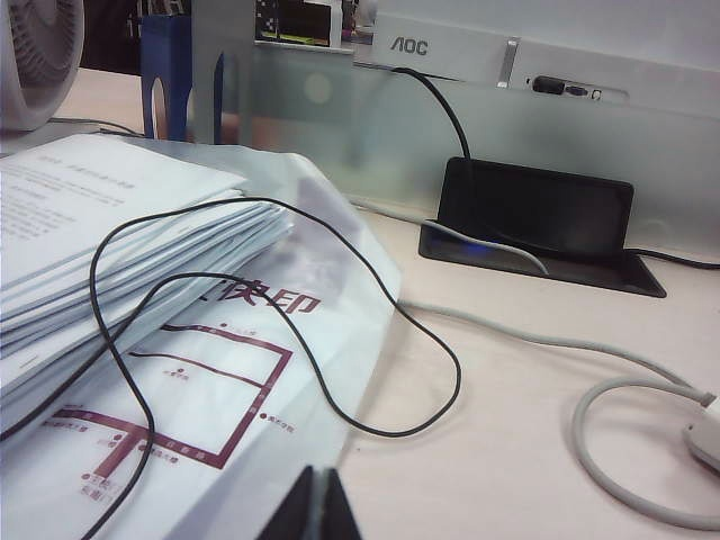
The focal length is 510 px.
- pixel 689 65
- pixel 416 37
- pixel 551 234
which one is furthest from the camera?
pixel 416 37

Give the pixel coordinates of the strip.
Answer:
[709, 433]

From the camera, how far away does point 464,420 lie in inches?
13.56

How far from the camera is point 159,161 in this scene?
1.548 feet

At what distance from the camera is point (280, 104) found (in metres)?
0.658

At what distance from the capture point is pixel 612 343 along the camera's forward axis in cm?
45.1

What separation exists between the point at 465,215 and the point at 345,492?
1.391 ft

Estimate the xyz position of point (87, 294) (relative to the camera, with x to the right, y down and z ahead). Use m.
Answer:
(-0.160, 0.013, 0.292)

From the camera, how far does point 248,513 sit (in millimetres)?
254

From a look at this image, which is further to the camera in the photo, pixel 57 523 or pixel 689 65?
pixel 689 65

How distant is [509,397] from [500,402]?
10 millimetres

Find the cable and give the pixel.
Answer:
[596,475]

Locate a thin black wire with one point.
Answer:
[338,371]

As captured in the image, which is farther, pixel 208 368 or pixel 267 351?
pixel 267 351

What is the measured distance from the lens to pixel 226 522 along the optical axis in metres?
0.246

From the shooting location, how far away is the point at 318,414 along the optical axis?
1.022 feet

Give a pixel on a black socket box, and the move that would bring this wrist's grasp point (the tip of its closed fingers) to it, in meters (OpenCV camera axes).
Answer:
(534, 221), offset (0.212, -0.100, 0.532)

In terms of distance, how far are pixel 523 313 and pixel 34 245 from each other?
0.392 m

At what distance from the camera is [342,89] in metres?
0.638

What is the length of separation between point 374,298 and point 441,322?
0.080 metres

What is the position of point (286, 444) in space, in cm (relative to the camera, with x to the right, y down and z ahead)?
(-4.7, 9.7, 28.7)
